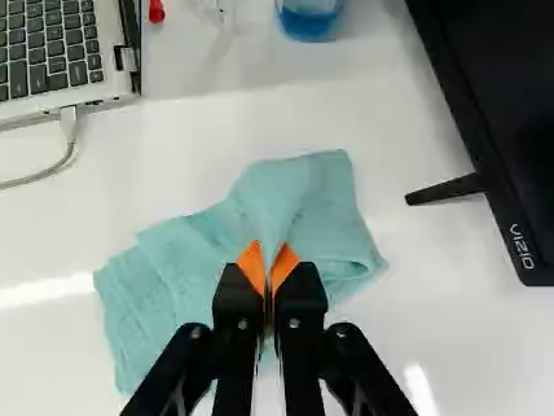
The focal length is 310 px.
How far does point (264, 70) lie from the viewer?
313 mm

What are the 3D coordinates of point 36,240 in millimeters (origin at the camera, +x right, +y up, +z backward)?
(-203, -27, -253)

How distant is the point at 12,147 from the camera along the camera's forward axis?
27.1cm

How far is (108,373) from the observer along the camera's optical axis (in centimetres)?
23.2

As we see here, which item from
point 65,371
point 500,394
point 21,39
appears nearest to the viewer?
point 65,371

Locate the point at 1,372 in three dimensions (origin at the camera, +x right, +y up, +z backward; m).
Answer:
(-0.209, -0.125, -0.226)

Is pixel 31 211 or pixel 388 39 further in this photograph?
pixel 388 39

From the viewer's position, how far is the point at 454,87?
0.26 metres

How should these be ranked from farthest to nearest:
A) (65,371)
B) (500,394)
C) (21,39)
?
(21,39), (500,394), (65,371)

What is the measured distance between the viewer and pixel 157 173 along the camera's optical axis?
27.6 centimetres

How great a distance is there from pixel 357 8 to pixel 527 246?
0.952 ft

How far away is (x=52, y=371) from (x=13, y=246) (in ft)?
0.35

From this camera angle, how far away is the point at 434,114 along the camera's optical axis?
314mm

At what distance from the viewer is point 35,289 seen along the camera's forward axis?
0.24 metres

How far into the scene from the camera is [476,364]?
0.836 ft

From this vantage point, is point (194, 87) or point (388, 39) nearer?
point (194, 87)

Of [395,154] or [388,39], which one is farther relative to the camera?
[388,39]

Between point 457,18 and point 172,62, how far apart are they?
25.6 cm

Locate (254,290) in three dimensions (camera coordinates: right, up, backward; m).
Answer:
(-0.010, -0.035, -0.132)

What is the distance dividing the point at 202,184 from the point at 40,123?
0.17 meters

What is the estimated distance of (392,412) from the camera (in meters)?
0.10

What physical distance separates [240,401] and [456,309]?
0.23 metres

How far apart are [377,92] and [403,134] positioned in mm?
51
